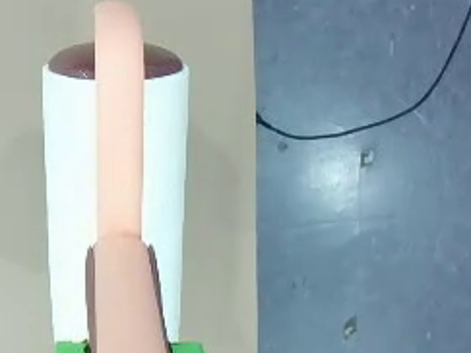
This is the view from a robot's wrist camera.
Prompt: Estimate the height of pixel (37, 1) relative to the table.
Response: Approximately 0.0 cm.

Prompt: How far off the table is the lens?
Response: Approximately 29.2 cm.

